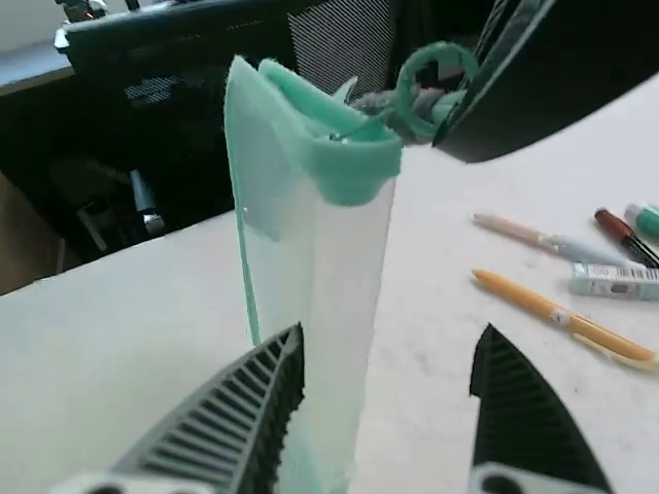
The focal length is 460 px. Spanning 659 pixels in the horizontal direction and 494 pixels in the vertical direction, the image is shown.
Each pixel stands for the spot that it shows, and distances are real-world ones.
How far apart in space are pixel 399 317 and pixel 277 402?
0.829 feet

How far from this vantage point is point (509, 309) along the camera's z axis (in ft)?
1.09

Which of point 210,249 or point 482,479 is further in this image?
point 210,249

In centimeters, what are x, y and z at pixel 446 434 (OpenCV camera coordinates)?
(6.7, 10.7, 27.2)

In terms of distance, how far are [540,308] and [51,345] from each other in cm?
41.5

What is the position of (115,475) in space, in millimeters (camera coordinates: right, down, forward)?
(-35, 36, 75)

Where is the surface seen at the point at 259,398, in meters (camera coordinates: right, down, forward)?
(-0.015, 0.032, 0.099)

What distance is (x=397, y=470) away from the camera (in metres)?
0.26

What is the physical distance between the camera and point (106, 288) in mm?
472

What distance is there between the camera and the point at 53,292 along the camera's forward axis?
0.49 metres

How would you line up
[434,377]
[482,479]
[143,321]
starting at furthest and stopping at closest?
1. [143,321]
2. [434,377]
3. [482,479]

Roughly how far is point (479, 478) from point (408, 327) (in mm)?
267

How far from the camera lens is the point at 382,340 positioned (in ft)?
1.10

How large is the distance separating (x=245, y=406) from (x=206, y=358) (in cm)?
28.3

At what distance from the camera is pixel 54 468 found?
0.32 metres

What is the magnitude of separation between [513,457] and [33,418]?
397 millimetres

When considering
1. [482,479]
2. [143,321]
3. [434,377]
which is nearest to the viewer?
[482,479]

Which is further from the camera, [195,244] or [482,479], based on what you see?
[195,244]

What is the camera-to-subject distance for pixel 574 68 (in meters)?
0.08

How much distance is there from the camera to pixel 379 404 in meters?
0.30

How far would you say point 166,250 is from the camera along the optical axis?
1.628 ft

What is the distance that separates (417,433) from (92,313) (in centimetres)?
33.3

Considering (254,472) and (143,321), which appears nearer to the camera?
(254,472)
